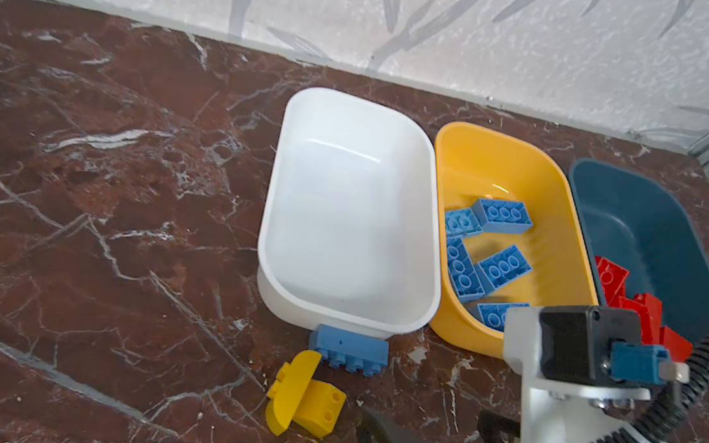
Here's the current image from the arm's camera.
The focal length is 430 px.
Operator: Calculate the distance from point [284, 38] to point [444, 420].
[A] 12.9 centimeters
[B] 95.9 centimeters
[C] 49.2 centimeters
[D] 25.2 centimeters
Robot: C
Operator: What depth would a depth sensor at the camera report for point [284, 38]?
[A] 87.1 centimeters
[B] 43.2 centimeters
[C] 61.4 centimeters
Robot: C
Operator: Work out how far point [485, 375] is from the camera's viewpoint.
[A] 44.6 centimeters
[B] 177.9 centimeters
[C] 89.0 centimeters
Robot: A
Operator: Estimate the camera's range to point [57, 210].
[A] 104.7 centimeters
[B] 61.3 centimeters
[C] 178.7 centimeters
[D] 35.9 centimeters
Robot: D
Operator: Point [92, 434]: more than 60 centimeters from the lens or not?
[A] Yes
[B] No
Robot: B
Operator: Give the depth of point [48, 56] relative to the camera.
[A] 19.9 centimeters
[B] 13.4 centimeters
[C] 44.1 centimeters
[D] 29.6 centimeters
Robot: C
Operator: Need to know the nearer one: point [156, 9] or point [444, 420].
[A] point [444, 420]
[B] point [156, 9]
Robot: A
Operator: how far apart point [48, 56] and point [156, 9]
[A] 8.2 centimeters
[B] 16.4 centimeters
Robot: B
